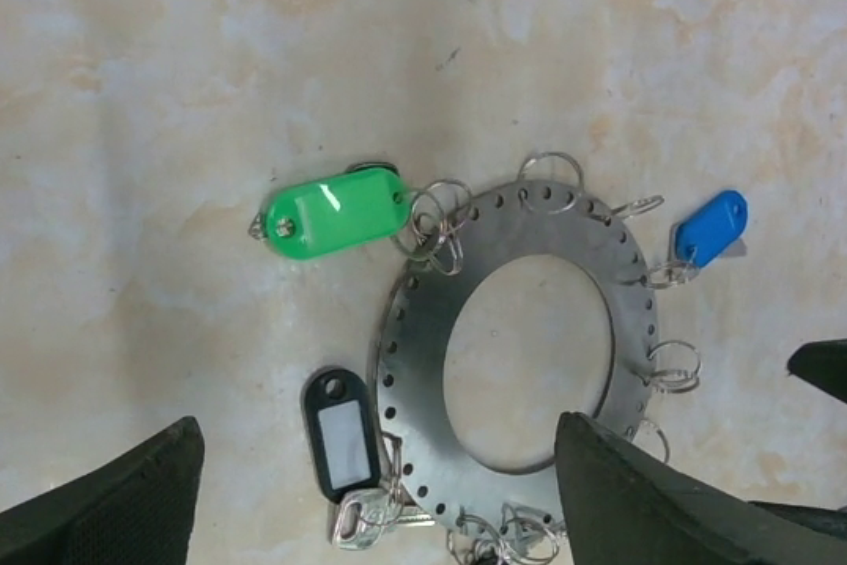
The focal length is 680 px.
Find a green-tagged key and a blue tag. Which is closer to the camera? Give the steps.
Green-tagged key: pixel (323, 216), depth ≈ 20.8 cm
Blue tag: pixel (712, 227), depth ≈ 29.7 cm
Compare the depths: 20.8 < 29.7
Answer: green-tagged key
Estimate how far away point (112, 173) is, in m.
0.18
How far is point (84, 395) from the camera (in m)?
0.19
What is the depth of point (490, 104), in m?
0.24
